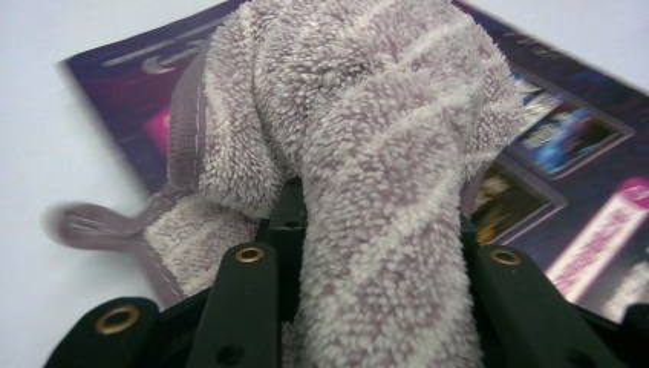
I'm trying to tell which is farther from the camera, point <580, 213> or the bunched towel @ <360, 154>. Point <580, 213>.
Guess how far point <560, 331> is from the lens. In cm, please. 5.0 cm.
Please determine whether point <219, 16> is closer to the camera than point <351, 134>. Write 1 for yes and 0 for no. 0
Which of point <366, 310> or point <221, 17> is the shorter distance from the camera? Point <366, 310>.
Find the depth of point <190, 120>. In cm, please. 9.5 cm.
Give the 3D distance separating the bunched towel @ <360, 154> and point <366, 310>. In cm, please. 3.1 cm.
